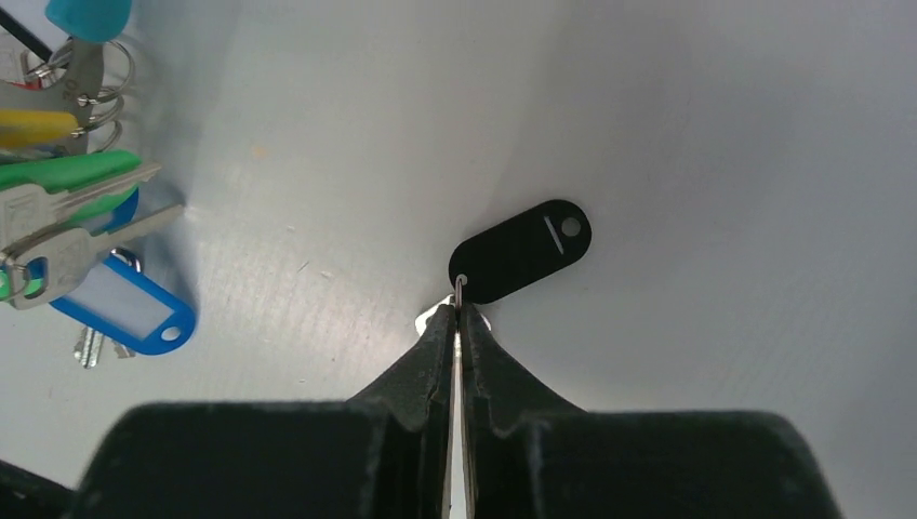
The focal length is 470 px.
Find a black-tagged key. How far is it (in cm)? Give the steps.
Pixel: (536, 243)
Opposite edges: (465, 278), (587, 218)
Size in the image = √((587 − 465)² + (278 − 218)²) = 136 px
Actual size ≈ 4.5 cm
Distance from the camera = focal length × actual size ÷ size in the image = 470 × 4.5 ÷ 136 = 15.6 cm
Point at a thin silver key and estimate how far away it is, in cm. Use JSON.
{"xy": [68, 248], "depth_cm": 13.1}
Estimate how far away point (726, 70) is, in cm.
14.1
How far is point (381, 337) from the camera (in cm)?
16.8
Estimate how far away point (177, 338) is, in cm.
17.0
